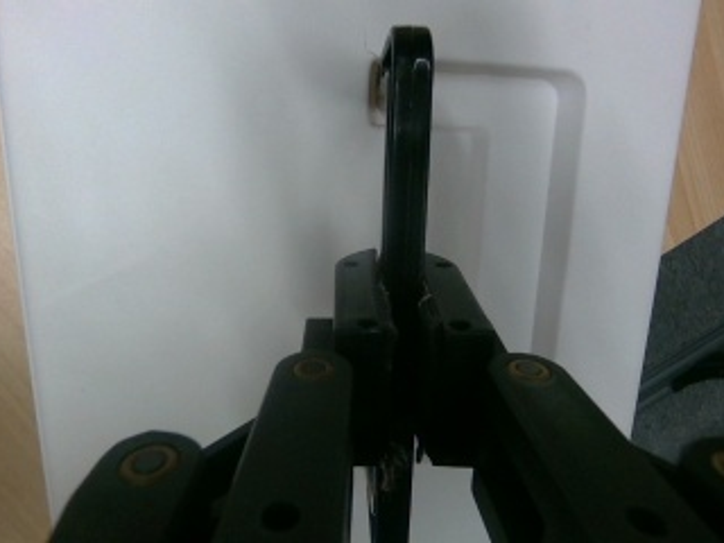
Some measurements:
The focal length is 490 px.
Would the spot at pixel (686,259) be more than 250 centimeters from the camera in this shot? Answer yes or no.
no

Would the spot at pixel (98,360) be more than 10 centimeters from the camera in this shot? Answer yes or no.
yes

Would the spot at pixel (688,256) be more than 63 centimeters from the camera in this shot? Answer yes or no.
yes

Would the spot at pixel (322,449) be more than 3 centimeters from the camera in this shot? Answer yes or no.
yes

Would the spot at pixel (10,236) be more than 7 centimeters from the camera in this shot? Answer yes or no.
yes

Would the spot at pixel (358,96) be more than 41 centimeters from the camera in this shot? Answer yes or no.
no

